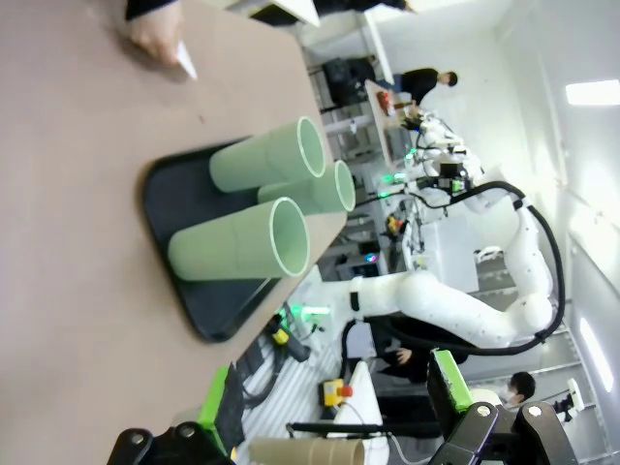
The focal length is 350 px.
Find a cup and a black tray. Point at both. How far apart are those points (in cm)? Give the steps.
Cup: at (287, 154), depth ≈ 45.3 cm
Black tray: at (181, 199), depth ≈ 45.3 cm
Gap across the image ≈ 15.4 cm
Depth gap = 45.3 - 45.3 = 0.0 cm
Total distance = √(gap across the image² + depth gap²) = √(15.4² + 0.0²) = 15.4 cm
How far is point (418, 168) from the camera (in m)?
2.860
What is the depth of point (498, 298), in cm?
446.1
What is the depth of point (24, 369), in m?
0.222
